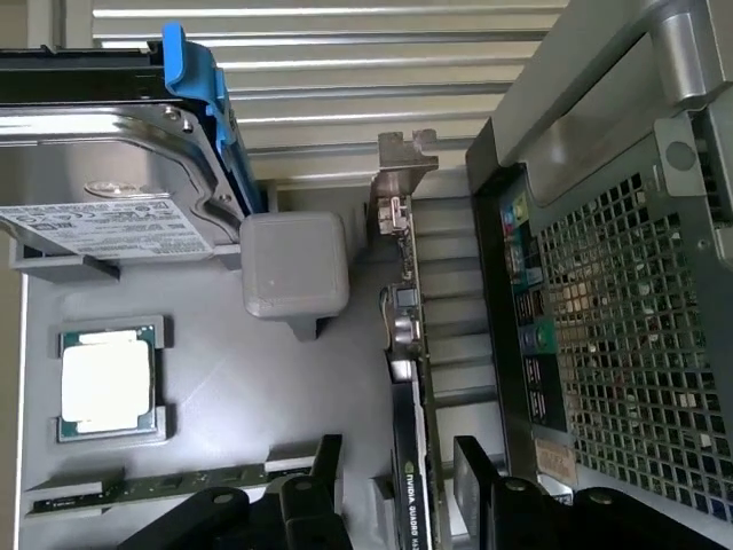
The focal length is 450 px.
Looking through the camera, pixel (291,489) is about 4.0 inches away.
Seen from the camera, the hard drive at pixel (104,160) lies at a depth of 5.2 inches.
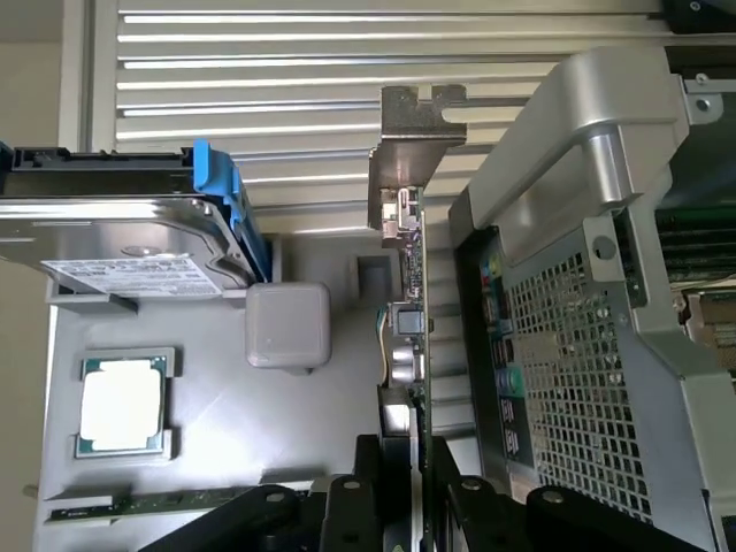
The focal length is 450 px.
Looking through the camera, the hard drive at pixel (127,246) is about 6.8 inches away.
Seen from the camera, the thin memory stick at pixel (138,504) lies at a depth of 9.6 inches.
